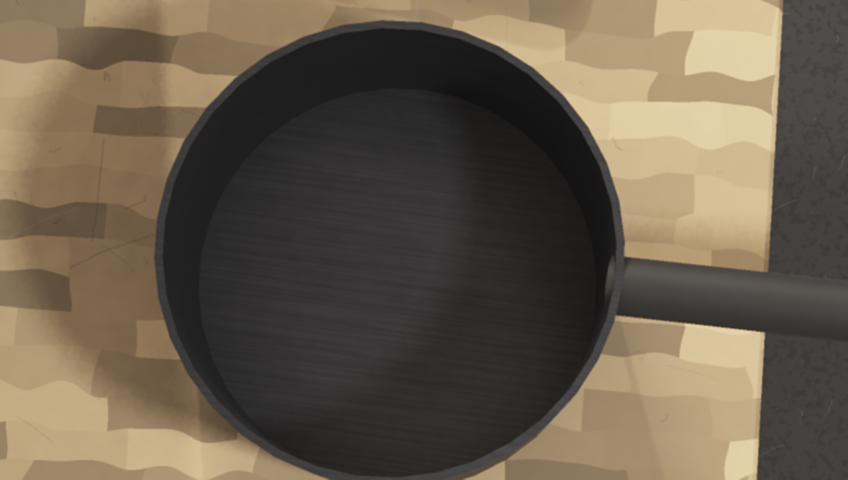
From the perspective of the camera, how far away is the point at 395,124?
943mm

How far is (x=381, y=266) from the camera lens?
0.934m

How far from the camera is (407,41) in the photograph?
0.872 meters

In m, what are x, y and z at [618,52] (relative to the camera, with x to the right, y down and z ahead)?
(0.079, -0.076, 0.950)

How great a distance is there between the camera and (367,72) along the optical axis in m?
0.916

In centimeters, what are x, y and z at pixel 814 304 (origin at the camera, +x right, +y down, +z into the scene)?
(13.8, 2.3, 82.4)

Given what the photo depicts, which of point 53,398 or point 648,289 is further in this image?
point 53,398

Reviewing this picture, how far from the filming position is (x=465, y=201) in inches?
36.91

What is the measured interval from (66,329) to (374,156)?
0.465ft

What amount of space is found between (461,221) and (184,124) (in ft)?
0.392

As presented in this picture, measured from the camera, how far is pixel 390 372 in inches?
36.52

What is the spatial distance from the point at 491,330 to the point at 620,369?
0.054 m

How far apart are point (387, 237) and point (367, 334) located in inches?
1.57

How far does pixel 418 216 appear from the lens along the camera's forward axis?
3.074ft

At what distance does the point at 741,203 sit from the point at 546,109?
10.9cm

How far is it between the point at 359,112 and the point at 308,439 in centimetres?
13.3

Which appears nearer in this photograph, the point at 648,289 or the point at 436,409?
the point at 648,289

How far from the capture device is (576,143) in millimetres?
871

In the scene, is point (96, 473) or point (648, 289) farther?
point (96, 473)

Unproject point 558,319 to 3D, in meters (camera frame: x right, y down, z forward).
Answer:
(0.053, 0.032, 0.929)

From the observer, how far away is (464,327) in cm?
93.0
